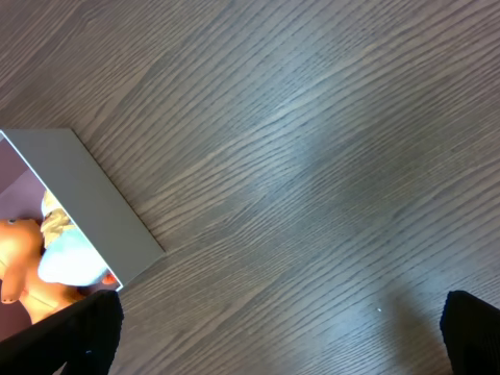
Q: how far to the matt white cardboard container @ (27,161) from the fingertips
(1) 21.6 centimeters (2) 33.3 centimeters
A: 2
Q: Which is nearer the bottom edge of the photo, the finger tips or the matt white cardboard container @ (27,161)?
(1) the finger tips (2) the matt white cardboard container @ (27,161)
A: 1
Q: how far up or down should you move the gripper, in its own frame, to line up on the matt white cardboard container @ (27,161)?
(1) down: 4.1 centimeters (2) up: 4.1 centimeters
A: 1
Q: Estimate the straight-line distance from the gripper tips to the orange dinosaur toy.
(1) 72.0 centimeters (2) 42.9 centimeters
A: 2
